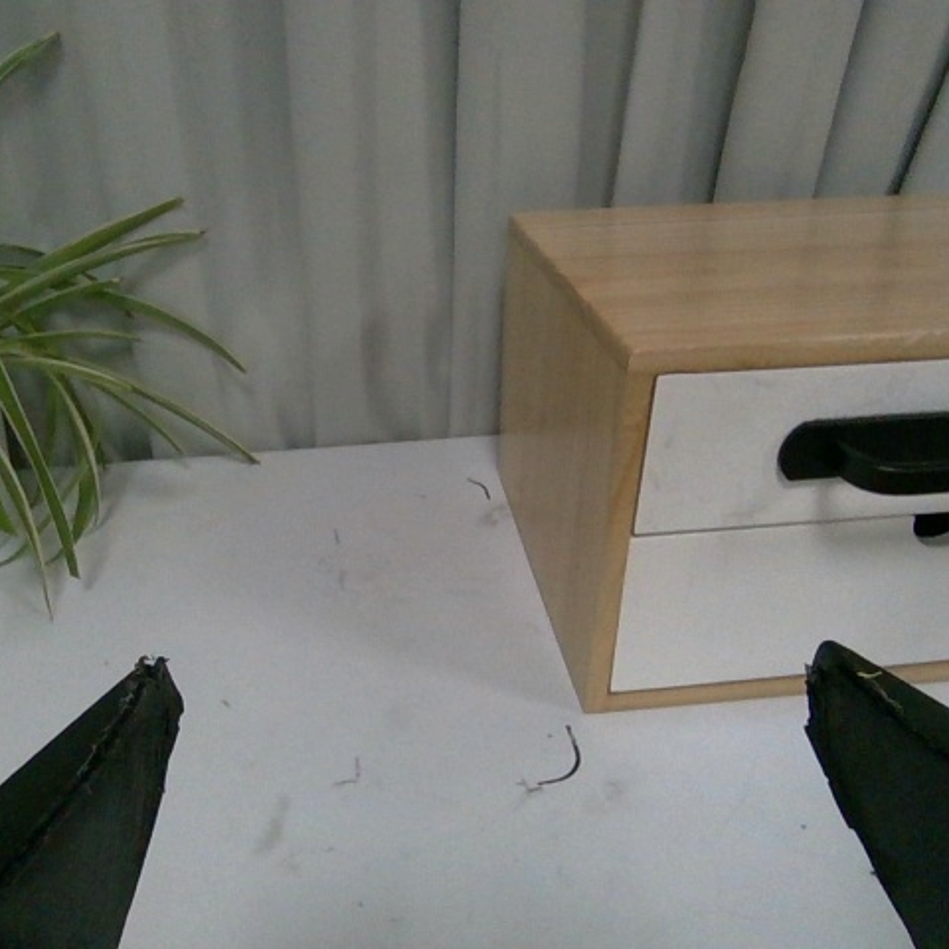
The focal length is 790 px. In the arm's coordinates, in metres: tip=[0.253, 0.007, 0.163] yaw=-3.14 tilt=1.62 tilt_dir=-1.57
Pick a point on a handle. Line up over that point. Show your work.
Handle: pixel (912, 451)
Going straight down, the gripper lands: below the picture
Gap right in the picture ≈ 0.207 m
Gap up in the picture ≈ 0.216 m
Picture right, in the arm's axes = (cos(yaw), sin(yaw)) = (cos(-3.14), sin(-3.14)) = (-1.000, -0.002)
Picture up, in the arm's axes = (-sin(yaw), cos(yaw)) = (0.002, -1.000)
Move = gap right × picture right + gap up × picture up = 0.207 × (-1.000, -0.002) + 0.216 × (0.002, -1.000) = (-0.207, -0.216) m
Target = tip + move = (0.253, 0.007) + (-0.207, -0.216) = (0.046, -0.209) m
Length of the move = √((-0.207)² + (-0.216)²) = 0.299 m
Lined up before the move (within 0.02 m)? 0.299 ≥ 0.02, so no
